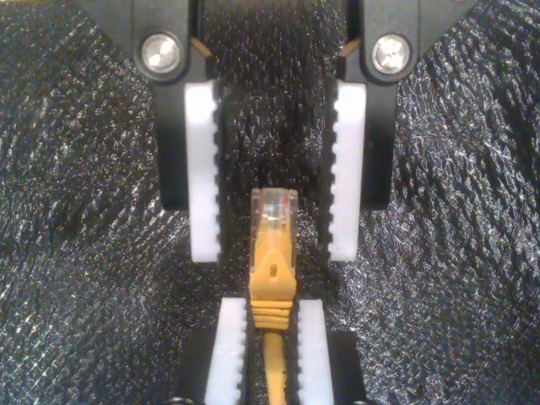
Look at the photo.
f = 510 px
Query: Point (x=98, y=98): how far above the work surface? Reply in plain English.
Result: Measured up from the work surface, point (x=98, y=98) is at 0.000 meters.
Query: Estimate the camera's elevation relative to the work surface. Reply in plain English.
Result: The lens's height over the work surface is 0.377 meters.
